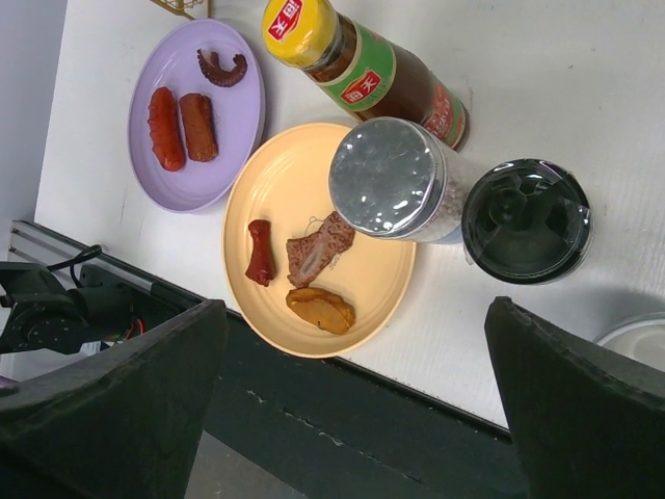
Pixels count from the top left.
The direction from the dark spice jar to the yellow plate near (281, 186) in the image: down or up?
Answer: down
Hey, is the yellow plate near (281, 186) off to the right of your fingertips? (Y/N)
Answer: N
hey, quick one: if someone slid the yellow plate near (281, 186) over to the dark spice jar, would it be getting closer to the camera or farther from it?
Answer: closer
